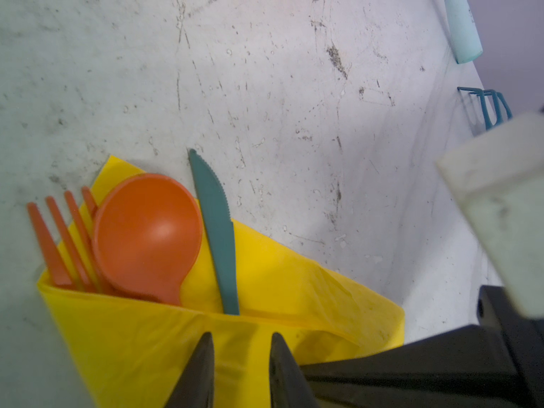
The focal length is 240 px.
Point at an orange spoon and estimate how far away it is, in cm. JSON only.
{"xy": [148, 217], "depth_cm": 9.6}
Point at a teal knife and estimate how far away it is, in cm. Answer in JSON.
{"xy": [217, 221], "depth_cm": 11.6}
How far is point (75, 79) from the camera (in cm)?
10.1
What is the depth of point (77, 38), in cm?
10.4
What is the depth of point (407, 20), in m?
0.279
